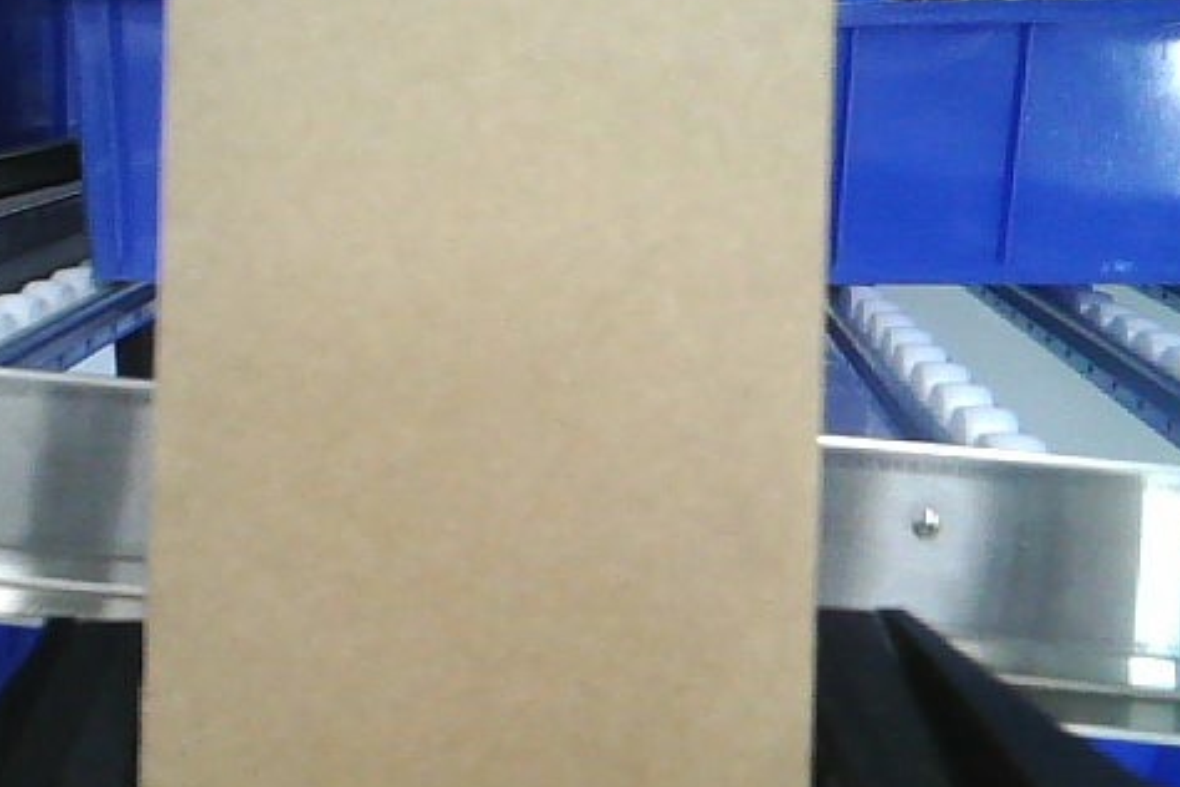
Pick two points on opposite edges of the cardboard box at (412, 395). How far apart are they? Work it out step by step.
Real size ≈ 4.7 cm
Opposite edges: (154, 388), (819, 408)
Size in pixels = √((819 − 154)² + (408 − 388)²) = 665 px
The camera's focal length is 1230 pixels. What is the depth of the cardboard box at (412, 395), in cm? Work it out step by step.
Distance = focal length × real size / size in pixels = 1230 × 4.7 / 665 = 8.7 cm
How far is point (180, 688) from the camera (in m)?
0.088
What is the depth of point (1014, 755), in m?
0.081
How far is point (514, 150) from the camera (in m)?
0.085
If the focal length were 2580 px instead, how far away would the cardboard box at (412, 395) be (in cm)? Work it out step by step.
Distance = focal length × real size / size in pixels = 2580 × 4.7 / 665 = 18.2 cm
